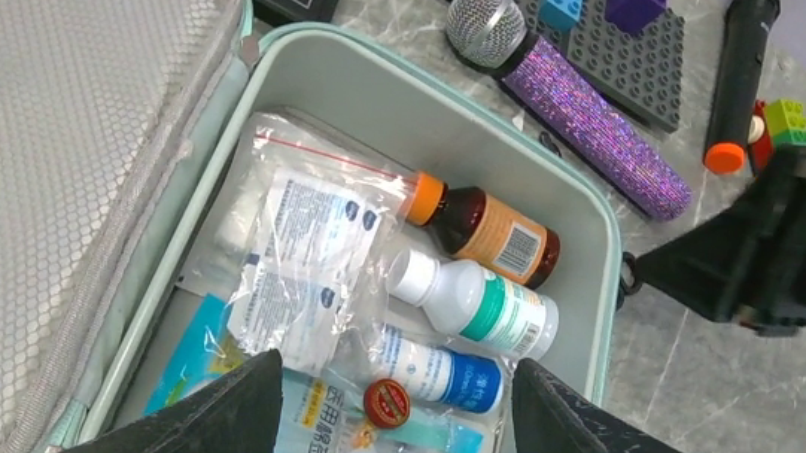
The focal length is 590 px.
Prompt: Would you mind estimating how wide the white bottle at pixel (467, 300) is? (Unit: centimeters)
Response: That'd be about 4 cm.

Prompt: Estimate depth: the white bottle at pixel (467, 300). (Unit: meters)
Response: It's about 0.32 m away.

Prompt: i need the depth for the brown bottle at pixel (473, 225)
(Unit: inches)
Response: Depth: 13 in.

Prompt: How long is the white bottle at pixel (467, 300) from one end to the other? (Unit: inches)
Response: I'd say 4 in.

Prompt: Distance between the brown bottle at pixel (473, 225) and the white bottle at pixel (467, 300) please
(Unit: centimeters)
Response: 5 cm or so.

